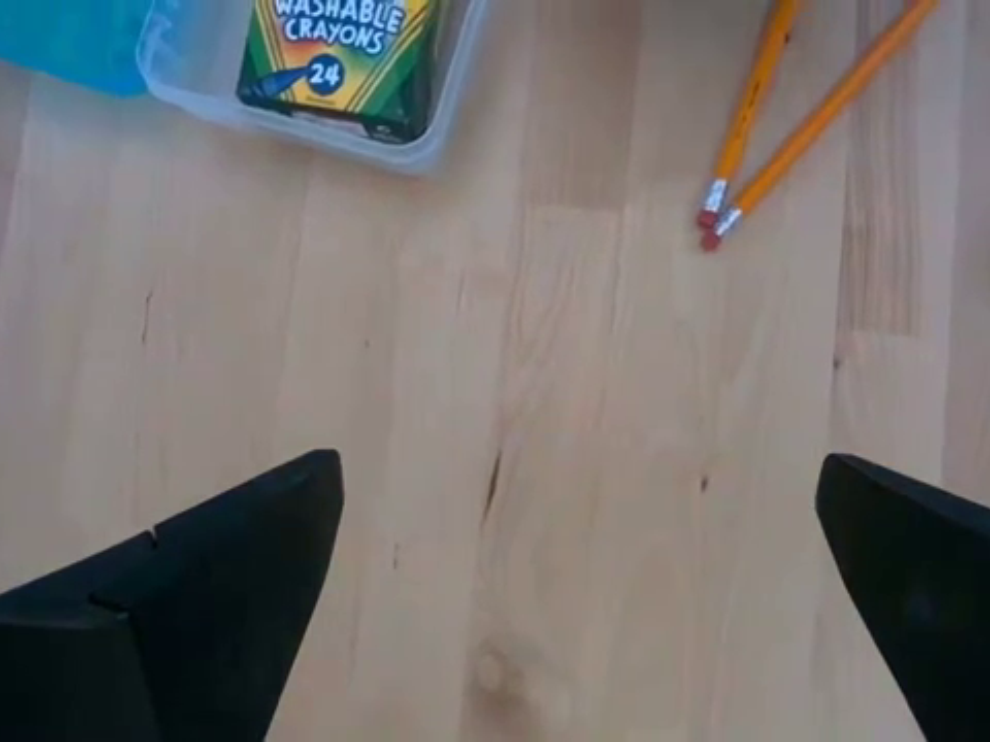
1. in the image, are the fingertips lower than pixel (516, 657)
no
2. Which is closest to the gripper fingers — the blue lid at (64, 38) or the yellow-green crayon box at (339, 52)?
yellow-green crayon box
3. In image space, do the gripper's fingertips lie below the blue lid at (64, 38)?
yes
